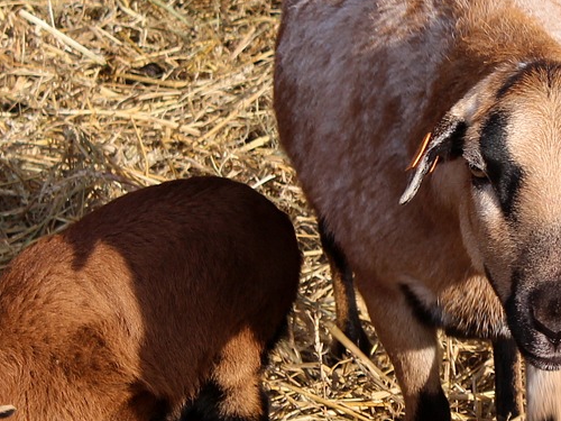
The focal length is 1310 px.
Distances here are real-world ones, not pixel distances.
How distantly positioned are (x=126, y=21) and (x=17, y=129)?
1.05 meters

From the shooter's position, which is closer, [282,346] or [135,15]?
[282,346]

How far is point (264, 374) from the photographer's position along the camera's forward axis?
555 cm

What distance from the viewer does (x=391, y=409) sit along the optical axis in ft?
19.0

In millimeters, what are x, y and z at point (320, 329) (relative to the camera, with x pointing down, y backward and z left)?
(564, -6196, -189)

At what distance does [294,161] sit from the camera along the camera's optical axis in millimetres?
5651

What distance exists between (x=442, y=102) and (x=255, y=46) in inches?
139

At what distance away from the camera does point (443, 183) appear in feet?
14.5

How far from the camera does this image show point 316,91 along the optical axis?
5.41 meters

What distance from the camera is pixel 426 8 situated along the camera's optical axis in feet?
16.3

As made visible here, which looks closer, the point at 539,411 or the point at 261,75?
the point at 539,411

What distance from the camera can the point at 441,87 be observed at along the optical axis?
4533 mm

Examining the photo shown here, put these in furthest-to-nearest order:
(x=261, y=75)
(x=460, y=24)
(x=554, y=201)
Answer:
(x=261, y=75) > (x=460, y=24) > (x=554, y=201)

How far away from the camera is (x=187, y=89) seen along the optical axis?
7.58m

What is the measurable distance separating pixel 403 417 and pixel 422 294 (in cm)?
119

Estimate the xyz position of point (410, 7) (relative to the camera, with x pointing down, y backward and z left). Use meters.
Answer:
(-0.77, -5.02, -0.49)

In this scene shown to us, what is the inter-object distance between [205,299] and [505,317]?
1.40 metres

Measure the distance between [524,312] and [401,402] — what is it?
2.02m

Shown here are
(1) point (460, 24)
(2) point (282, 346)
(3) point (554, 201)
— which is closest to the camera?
(3) point (554, 201)

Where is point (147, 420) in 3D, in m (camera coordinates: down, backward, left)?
(0.83, -5.14, 0.52)

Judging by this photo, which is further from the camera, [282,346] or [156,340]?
[282,346]

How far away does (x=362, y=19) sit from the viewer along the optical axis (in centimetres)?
525

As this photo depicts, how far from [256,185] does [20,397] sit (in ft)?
7.69
